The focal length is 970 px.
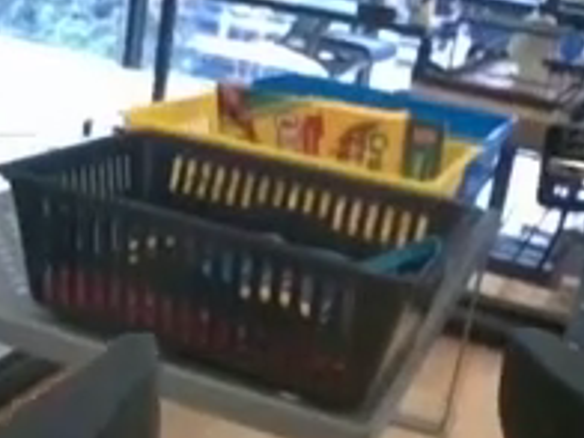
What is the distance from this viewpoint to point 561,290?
0.94 m

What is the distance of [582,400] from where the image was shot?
0.287 feet

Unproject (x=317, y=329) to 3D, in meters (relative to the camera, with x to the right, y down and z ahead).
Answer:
(0.008, 0.035, 0.308)

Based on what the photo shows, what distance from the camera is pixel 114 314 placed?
0.34 m

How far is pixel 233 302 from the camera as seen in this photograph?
0.32 metres

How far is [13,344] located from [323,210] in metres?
0.14

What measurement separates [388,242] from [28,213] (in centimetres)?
14.6

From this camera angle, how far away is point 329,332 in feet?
1.00

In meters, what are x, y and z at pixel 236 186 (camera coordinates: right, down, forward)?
(-0.024, -0.014, 0.422)

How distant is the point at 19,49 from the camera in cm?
476.0

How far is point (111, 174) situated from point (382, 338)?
0.17 meters

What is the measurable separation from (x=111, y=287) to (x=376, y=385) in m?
0.10

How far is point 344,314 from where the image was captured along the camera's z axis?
0.30 meters

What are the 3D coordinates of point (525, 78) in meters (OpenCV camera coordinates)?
(0.560, -0.337, 2.334)

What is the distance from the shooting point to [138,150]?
42.5cm

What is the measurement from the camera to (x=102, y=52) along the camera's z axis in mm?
4656
